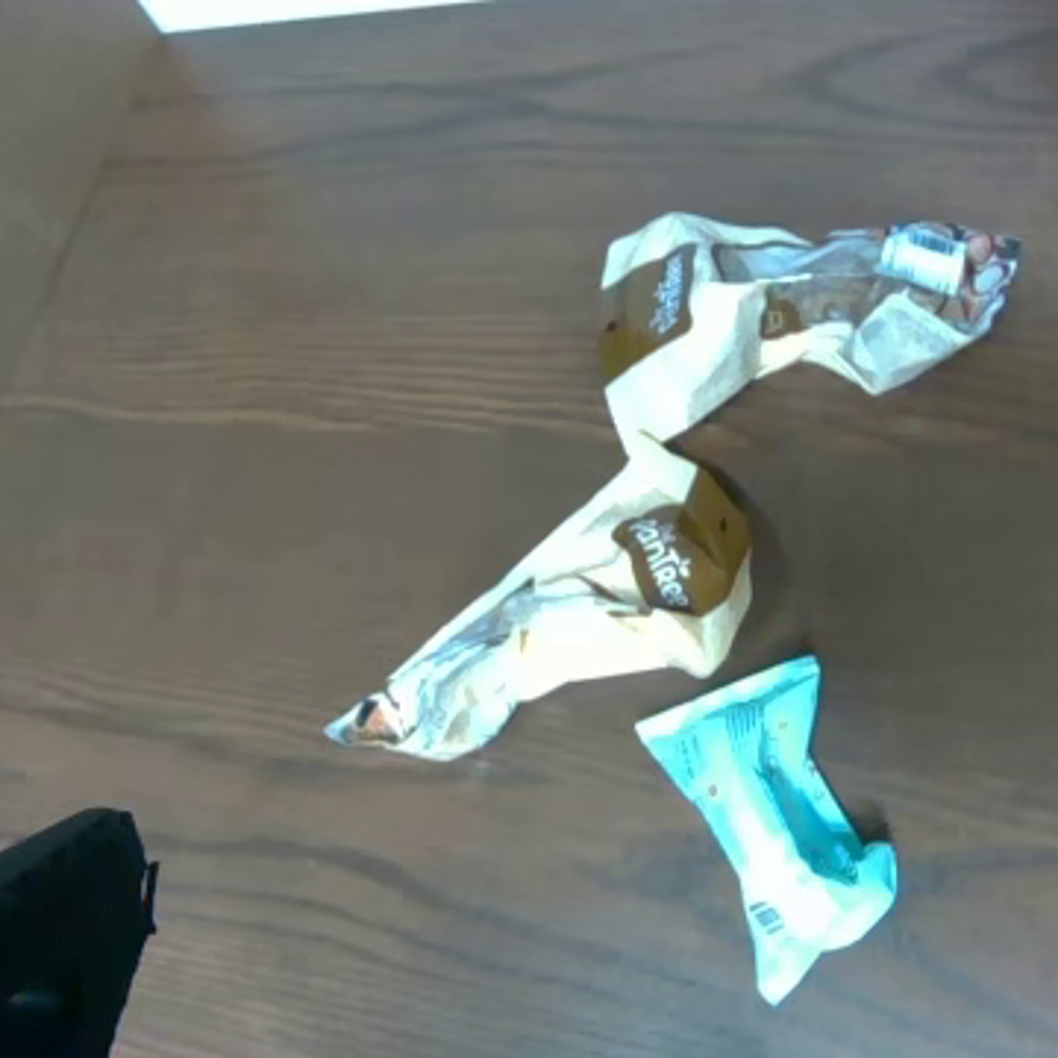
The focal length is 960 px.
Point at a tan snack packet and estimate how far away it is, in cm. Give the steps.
Location: (627, 592)
Endpoints: (458, 757), (731, 502)
Apparent span = sqrt((731 - 458)^2 + (757 - 502)^2) = 374 px
Physical span ≈ 17.5 cm
Depth = focal length * physical span / apparent span = 960 * 17.5 / 374 = 44.9 cm
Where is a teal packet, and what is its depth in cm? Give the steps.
Location: (730, 739)
Endpoints: (723, 689), (844, 944)
Apparent span = sqrt((844 - 723)^2 + (944 - 689)^2) = 282 px
Physical span ≈ 11.3 cm
Depth = focal length * physical span / apparent span = 960 * 11.3 / 282 = 38.5 cm
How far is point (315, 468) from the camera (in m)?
0.560
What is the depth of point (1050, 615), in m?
0.429
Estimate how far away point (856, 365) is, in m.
0.476
